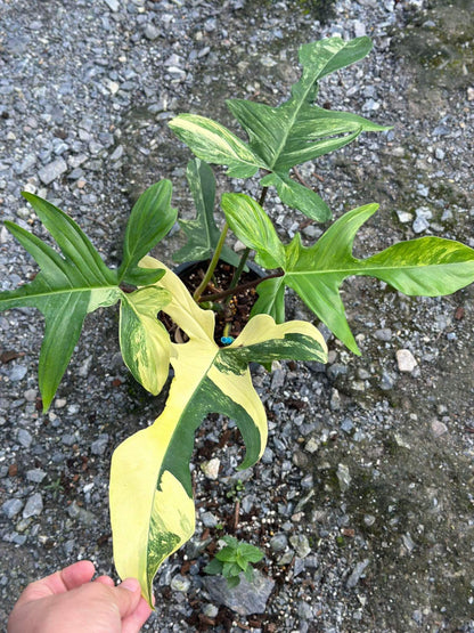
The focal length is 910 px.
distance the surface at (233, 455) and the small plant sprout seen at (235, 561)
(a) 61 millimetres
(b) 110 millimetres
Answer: b
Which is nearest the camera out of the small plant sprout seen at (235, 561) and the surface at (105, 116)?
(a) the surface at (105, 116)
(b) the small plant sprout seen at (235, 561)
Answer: b
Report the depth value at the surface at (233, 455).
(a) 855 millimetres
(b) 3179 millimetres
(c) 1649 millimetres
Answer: a
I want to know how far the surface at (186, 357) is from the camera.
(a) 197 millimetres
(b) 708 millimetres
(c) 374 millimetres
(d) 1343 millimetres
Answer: b
